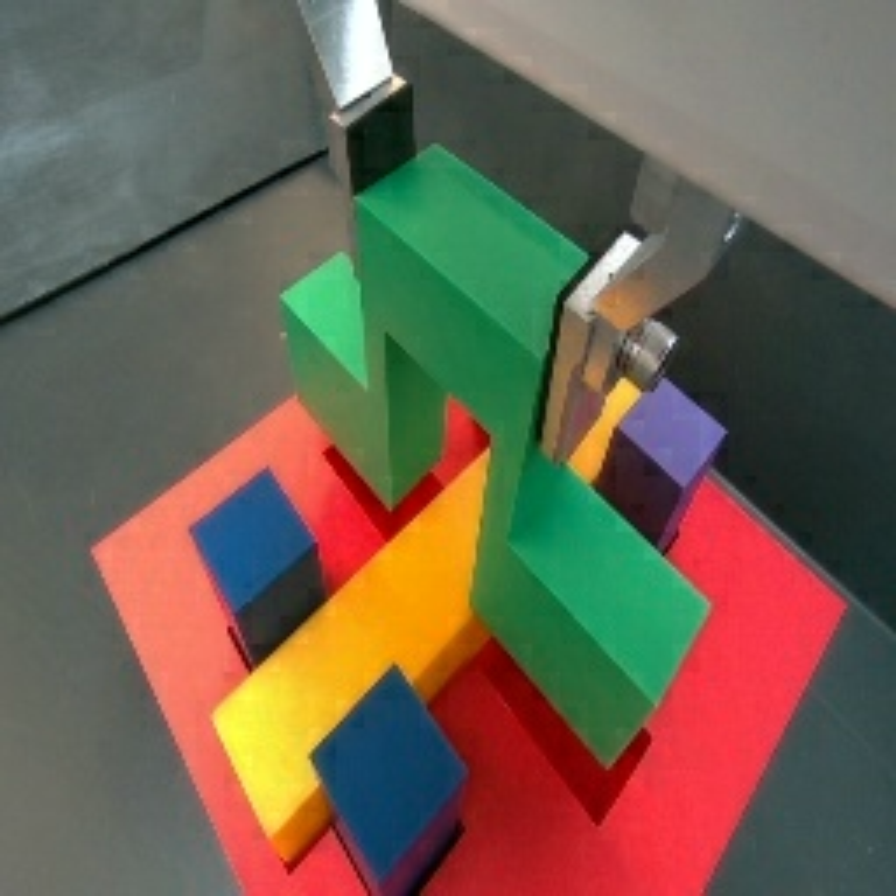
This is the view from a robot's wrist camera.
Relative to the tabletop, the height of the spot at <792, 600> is 5 centimeters.
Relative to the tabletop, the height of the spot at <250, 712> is 8 centimeters.
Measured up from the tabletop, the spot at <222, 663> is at 5 centimeters.
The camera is 26 centimeters above the tabletop.
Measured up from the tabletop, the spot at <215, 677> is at 5 centimeters.
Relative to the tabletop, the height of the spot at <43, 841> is 0 centimeters.
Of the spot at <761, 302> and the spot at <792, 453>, the spot at <792, 453> is lower.
